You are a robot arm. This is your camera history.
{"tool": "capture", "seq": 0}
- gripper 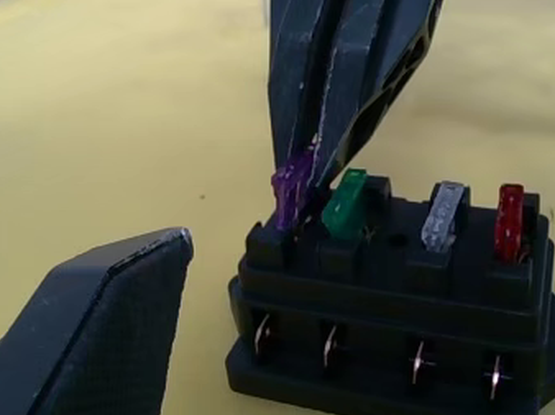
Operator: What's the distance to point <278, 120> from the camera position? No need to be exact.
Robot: 14 centimeters
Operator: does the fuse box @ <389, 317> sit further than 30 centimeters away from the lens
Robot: No
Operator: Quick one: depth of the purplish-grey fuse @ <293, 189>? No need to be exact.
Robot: 14 centimeters
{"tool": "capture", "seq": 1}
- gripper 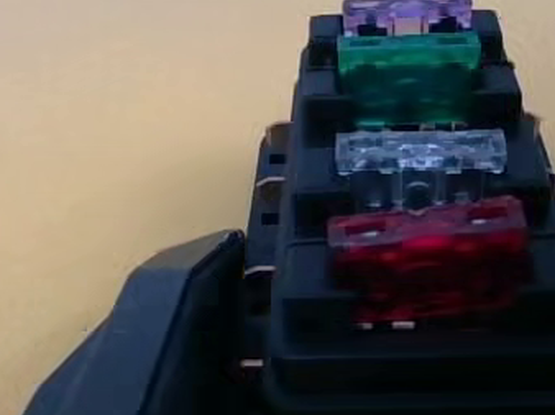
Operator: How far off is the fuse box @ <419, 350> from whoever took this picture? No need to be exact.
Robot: 7 centimeters
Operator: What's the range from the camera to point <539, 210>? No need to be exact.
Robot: 8 centimeters
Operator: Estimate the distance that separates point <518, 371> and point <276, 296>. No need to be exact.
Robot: 3 centimeters
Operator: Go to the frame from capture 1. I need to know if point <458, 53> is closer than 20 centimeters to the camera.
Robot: Yes
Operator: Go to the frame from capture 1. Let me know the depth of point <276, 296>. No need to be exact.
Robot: 8 centimeters
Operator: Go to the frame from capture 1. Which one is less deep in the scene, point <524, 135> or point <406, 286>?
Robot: Point <406, 286>
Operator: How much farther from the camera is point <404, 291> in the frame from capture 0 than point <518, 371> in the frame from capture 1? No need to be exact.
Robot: 6 centimeters
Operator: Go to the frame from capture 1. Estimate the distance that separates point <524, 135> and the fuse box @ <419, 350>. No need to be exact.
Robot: 4 centimeters
